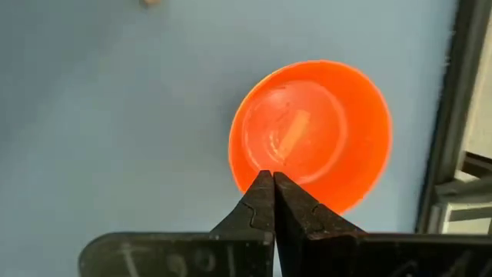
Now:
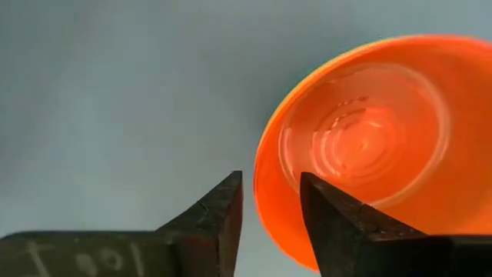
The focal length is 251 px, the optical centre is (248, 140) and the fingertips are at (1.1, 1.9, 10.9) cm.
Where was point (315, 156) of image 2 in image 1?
[266, 145]
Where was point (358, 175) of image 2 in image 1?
[294, 159]
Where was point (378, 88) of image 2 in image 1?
[301, 98]
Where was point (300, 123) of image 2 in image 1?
[254, 122]
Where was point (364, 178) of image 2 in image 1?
[295, 162]
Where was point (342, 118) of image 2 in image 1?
[283, 120]
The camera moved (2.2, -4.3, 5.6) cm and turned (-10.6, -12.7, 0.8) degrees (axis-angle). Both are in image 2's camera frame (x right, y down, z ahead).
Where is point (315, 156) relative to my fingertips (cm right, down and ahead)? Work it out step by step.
Match in image 1: (266, 145)
Lens distortion: small
With the camera's turn undone = (266, 145) rotated by (10.6, 12.7, -0.8) degrees = (324, 97)
Disparity in y = 97 − 156 = -59 px
Pixels from centre = 97 − 140 = -43 px
Depth = (focal length × move down − pixels from centre × move ahead) ÷ disparity = (251 × (-4.3) − (-43) × 5.6) ÷ (-59) = (-1079.3 − (-240.8)) ÷ (-59) = -838.5 ÷ (-59) = 14.2 cm
Right of the camera = (x − centre x) × depth ÷ focal length = (315 − 248) × 14.2 ÷ 251 = 3.8 cm
Down from the camera = (y − centre y) × depth ÷ focal length = (156 − 140) × 14.2 ÷ 251 = 0.9 cm
Offset = (right, down, depth) − fingertips = (3.8, 0.9, 14.2) − (1.1, 1.9, 10.9) = (2.7, -1.0, 3.3) cm
Would the fingertips close on that exact spot? no
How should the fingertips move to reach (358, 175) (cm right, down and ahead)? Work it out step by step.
Match in image 1: (294, 159)
Lens distortion: small
With the camera's turn undone = (294, 159) rotated by (10.6, 12.7, -0.8) degrees = (355, 111)
Disparity in y = 111 − 175 = -64 px
Pixels from centre = 111 − 140 = -29 px
Depth = (focal length × move down − pixels from centre × move ahead) ÷ disparity = (251 × (-4.3) − (-29) × 5.6) ÷ (-64) = (-1079.3 − (-162.4)) ÷ (-64) = -916.9 ÷ (-64) = 14.3 cm
Right of the camera = (x − centre x) × depth ÷ focal length = (358 − 248) × 14.3 ÷ 251 = 6.3 cm
Down from the camera = (y − centre y) × depth ÷ focal length = (175 − 140) × 14.3 ÷ 251 = 2.0 cm
Offset = (right, down, depth) − fingertips = (6.3, 2.0, 14.3) − (1.1, 1.9, 10.9) = (5.2, 0.1, 3.4) cm
Would the fingertips close on that exact spot? no
